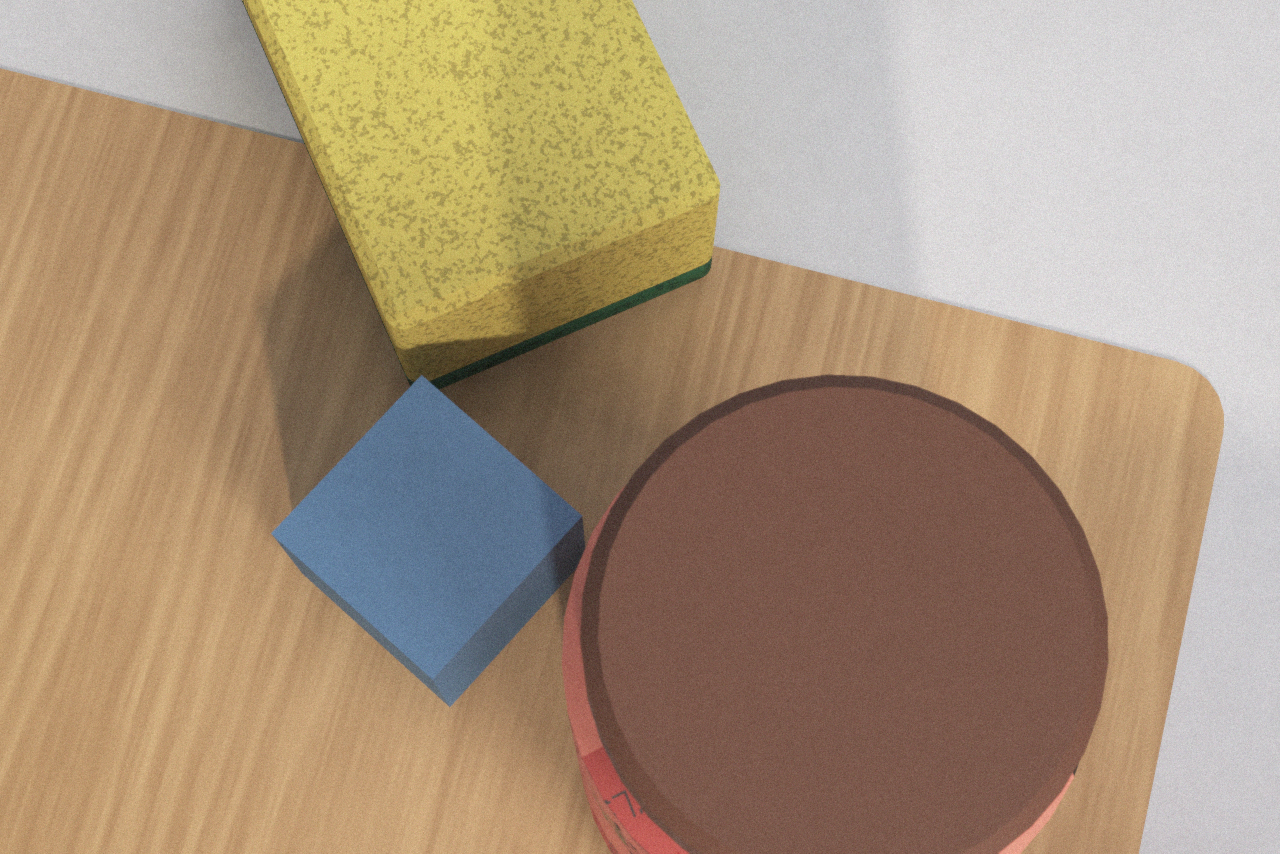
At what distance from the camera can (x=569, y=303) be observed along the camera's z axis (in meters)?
0.358

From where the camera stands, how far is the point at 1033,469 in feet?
0.802

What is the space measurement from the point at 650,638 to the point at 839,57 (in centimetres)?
17.7

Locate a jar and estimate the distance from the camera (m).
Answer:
(833, 633), 0.239 m

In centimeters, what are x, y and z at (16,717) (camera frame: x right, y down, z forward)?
(-10.1, 4.7, 35.8)

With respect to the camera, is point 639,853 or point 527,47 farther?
point 527,47

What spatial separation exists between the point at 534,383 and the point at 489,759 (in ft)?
0.209

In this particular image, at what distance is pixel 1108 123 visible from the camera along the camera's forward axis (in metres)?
0.386

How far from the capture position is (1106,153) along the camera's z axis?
385 millimetres

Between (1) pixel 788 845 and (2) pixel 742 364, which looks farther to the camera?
(2) pixel 742 364

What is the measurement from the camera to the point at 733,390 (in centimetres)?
37.3

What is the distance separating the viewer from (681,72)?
0.388m

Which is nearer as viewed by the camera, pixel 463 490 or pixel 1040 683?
pixel 1040 683

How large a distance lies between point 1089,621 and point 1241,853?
134 millimetres

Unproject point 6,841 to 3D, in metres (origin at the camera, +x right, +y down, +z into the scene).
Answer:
(-0.102, 0.066, 0.354)

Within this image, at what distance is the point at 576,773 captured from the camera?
35.7cm

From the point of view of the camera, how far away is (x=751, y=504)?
24.2cm

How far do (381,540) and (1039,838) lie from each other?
0.382ft
